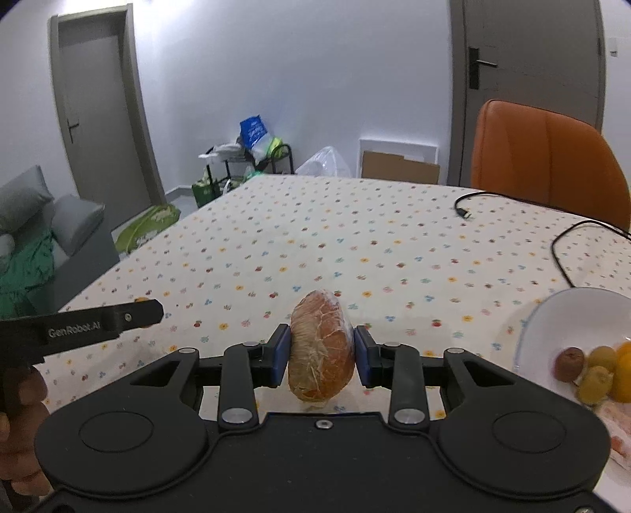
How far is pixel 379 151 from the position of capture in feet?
5.264

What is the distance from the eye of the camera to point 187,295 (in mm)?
271

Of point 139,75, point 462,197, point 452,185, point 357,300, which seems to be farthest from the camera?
point 139,75

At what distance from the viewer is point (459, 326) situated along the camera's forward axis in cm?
21.3

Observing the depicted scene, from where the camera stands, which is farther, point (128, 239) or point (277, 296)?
point (128, 239)

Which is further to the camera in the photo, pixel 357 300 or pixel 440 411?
pixel 357 300

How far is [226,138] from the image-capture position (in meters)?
2.029

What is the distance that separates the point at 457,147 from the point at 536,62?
70.7cm

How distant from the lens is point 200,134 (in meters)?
2.113

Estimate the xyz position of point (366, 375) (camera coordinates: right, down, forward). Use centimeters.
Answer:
(1.5, 4.0, 9.8)

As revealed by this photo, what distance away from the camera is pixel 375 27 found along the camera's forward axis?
1213 millimetres

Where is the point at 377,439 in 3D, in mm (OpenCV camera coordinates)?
(10, 35, 50)

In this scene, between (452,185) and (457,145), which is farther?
(452,185)

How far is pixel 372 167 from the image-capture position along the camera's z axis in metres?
1.636

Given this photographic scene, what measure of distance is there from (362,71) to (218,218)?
1.449 m

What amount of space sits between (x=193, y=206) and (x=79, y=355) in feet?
7.974

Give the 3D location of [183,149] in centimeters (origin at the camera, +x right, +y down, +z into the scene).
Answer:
(-125.9, -99.8, 227.9)

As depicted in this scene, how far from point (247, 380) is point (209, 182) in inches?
88.85

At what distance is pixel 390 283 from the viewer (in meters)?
0.267

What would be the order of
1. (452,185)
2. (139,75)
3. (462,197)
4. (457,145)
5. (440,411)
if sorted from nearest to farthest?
(440,411) < (462,197) < (457,145) < (452,185) < (139,75)

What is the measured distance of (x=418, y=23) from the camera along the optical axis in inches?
43.68

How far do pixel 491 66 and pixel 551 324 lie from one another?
154.0cm

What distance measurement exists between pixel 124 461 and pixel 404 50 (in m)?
1.731
